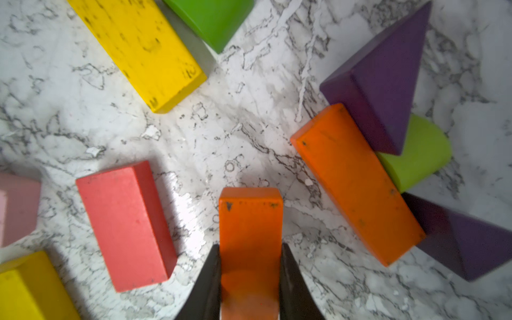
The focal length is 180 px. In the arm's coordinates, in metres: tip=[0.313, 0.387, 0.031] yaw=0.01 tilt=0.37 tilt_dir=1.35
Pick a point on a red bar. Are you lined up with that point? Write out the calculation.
Red bar: at (124, 224)
Where the gripper would land: (251, 258)
Gap right in the image ≈ -0.064 m
Gap up in the image ≈ 0.018 m
Image right, in the arm's axes = (cos(yaw), sin(yaw)) = (cos(0.01), sin(0.01)) = (1.000, 0.010)
Image up, in the arm's axes = (-sin(yaw), cos(yaw)) = (-0.010, 1.000)
Move = gap right × image right + gap up × image up = -0.064 × (1.000, 0.010) + 0.018 × (-0.010, 1.000) = (-0.064, 0.017) m
Target = tip + move = (0.313, 0.387) + (-0.064, 0.017) = (0.249, 0.404) m
Length of the move = √((-0.064)² + 0.017²) = 0.066 m
Lined up (within 0.02 m)? 0.066 ≥ 0.02, so no
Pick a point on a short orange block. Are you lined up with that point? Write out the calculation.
Short orange block: at (251, 222)
Where the gripper would land: (251, 258)
Gap right in the image ≈ -0.002 m
Gap up in the image ≈ 0.025 m
Image right, in the arm's axes = (cos(yaw), sin(yaw)) = (cos(0.01), sin(0.01)) = (1.000, 0.010)
Image up, in the arm's axes = (-sin(yaw), cos(yaw)) = (-0.010, 1.000)
Move = gap right × image right + gap up × image up = -0.002 × (1.000, 0.010) + 0.025 × (-0.010, 1.000) = (-0.002, 0.025) m
Target = tip + move = (0.313, 0.387) + (-0.002, 0.025) = (0.311, 0.412) m
Length of the move = √((-0.002)² + 0.025²) = 0.025 m
Lined up (within 0.02 m)? 0.025 ≥ 0.02, so no
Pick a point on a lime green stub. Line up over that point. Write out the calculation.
Lime green stub: at (418, 155)
Where the gripper would land: (251, 258)
Gap right in the image ≈ 0.085 m
Gap up in the image ≈ 0.051 m
Image right, in the arm's axes = (cos(yaw), sin(yaw)) = (cos(0.01), sin(0.01)) = (1.000, 0.010)
Image up, in the arm's axes = (-sin(yaw), cos(yaw)) = (-0.010, 1.000)
Move = gap right × image right + gap up × image up = 0.085 × (1.000, 0.010) + 0.051 × (-0.010, 1.000) = (0.084, 0.052) m
Target = tip + move = (0.313, 0.387) + (0.084, 0.052) = (0.397, 0.439) m
Length of the move = √(0.084² + 0.052²) = 0.099 m
Lined up already (within 0.02 m)? 0.099 ≥ 0.02, so no
